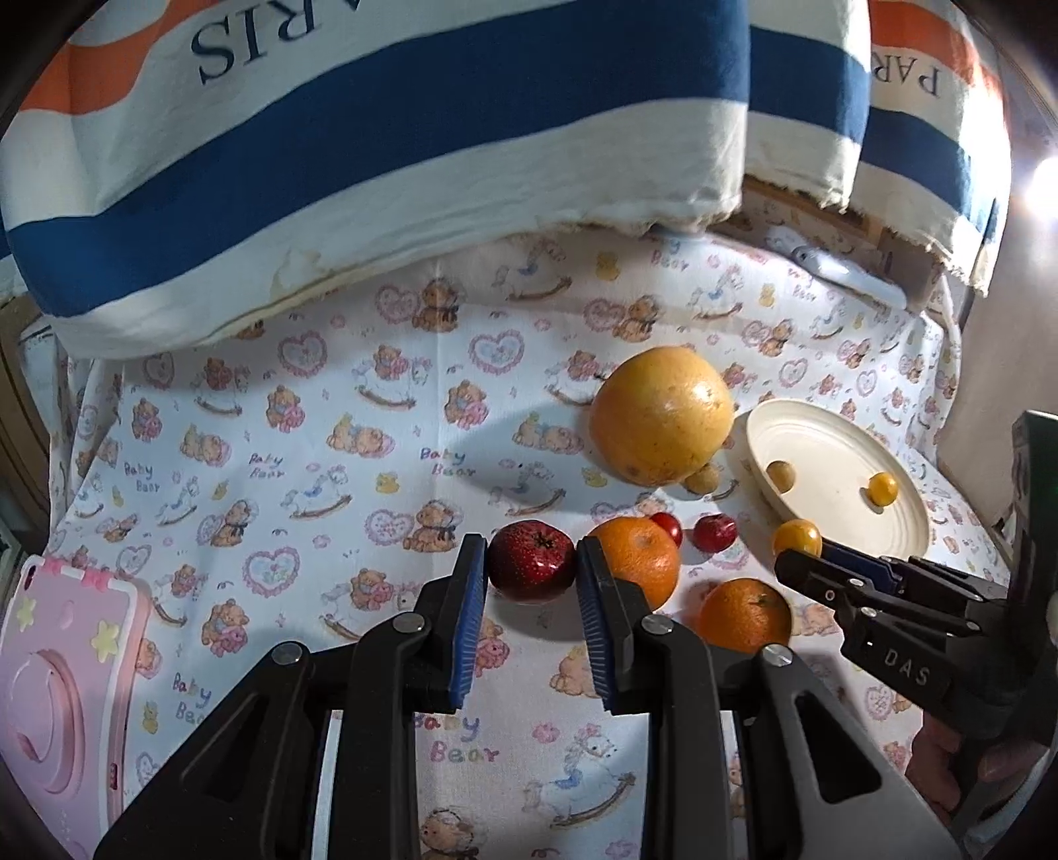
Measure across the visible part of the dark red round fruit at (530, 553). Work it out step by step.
Actual span ≈ 2.5 cm
Edges: (530, 520), (530, 602)
Apparent span = 602 − 520 = 82 px
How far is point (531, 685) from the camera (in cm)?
15.6
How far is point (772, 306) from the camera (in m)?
0.259
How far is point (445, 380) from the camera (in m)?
0.269
